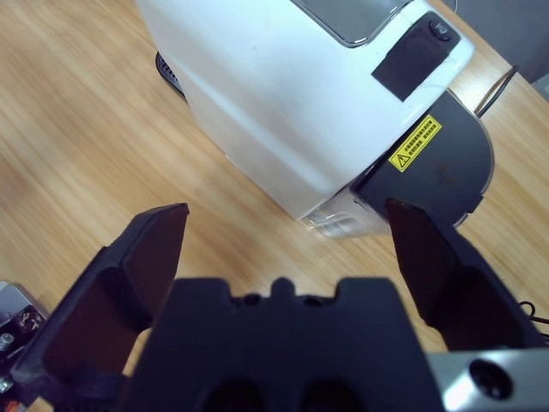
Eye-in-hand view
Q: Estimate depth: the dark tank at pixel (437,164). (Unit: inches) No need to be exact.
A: roughly 7 inches
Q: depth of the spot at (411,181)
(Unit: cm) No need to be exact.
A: roughly 16 centimeters
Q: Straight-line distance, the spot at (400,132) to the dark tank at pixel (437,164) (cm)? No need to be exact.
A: roughly 7 centimeters
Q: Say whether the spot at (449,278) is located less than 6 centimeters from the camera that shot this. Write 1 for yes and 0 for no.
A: 0
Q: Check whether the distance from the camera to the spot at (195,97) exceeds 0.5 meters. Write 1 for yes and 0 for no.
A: 0
